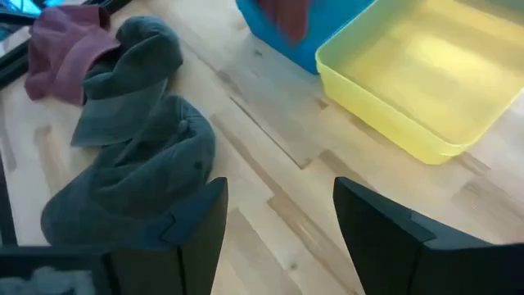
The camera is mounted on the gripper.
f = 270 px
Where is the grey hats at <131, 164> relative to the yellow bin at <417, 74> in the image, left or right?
left
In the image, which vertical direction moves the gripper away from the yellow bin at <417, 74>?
down
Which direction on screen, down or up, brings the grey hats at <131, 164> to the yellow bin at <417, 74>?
up
